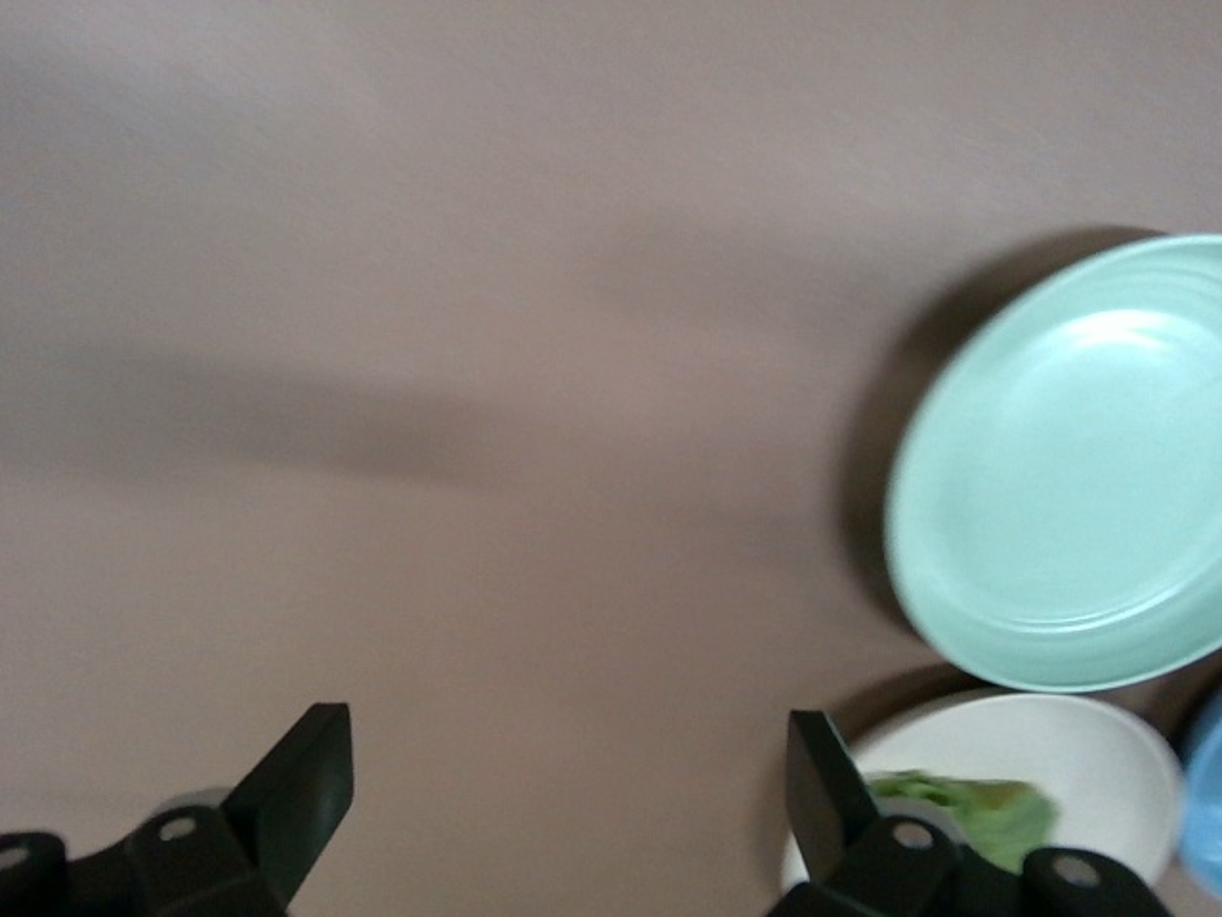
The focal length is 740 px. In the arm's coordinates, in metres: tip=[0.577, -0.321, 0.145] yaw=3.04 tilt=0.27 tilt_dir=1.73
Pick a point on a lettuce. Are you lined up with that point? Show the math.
Lettuce: at (965, 803)
Where the gripper would land: (564, 493)
Error right in the image ~ 0.194 m
Error up in the image ~ -0.176 m
Image right, in the arm's axes = (cos(yaw), sin(yaw)) = (cos(3.04), sin(3.04)) = (-0.995, 0.101)
Image up, in the arm's axes = (-sin(yaw), cos(yaw)) = (-0.101, -0.995)
Move = error right * image right + error up * image up = 0.194 * (-0.995, 0.101) + (-0.176) * (-0.101, -0.995) = (-0.175, 0.195) m
Target = tip + move = (0.577, -0.321) + (-0.175, 0.195) = (0.402, -0.126) m
Distance to move = sqrt((-0.175)**2 + 0.195**2) = 0.262 m
Lined up (within 0.02 m)? 0.262 >= 0.02, so no
